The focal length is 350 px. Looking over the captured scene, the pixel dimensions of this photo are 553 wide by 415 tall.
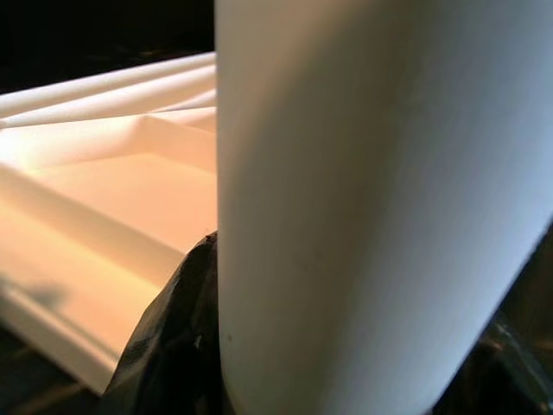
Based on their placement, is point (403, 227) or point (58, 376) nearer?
point (403, 227)

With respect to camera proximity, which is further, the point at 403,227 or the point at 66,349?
the point at 66,349

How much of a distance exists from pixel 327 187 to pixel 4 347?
0.154 m

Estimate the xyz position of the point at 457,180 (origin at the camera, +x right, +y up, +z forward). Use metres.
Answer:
(0.023, 0.003, 0.044)

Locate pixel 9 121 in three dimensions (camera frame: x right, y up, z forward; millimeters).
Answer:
(-181, 54, 235)

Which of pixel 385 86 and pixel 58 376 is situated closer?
pixel 385 86

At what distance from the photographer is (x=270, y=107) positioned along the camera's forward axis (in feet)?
0.156

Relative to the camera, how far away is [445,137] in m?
0.042

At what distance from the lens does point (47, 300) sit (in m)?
0.139

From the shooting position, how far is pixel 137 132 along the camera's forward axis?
0.859 ft

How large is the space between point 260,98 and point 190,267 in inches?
1.44

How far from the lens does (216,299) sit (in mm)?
63

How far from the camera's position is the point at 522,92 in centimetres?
4.0

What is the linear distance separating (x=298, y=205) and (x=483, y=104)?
0.026m

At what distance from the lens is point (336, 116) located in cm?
4.3

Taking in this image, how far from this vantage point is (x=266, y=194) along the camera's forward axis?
0.052 m

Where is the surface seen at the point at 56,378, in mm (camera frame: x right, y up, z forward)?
(-80, -64, 126)

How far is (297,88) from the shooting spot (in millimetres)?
44

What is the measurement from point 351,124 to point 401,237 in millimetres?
17

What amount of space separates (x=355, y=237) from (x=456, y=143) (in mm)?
17

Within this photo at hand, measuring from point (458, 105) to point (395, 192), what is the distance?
0.49 inches
